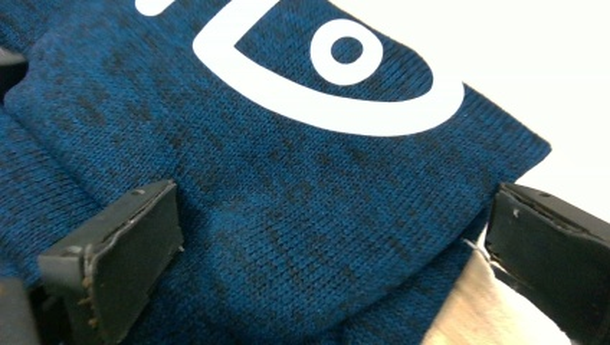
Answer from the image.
Q: Depth reading at pixel 580,58? I need it in cm.
A: 14
Q: Taking the cloth @ 288,166 as the reference, how far behind it is pixel 510,75 in depth? I need it in cm.
A: 3
Q: Note to self: check how much farther pixel 314,74 is from the camera than pixel 346,213. I need it in cm.
A: 3
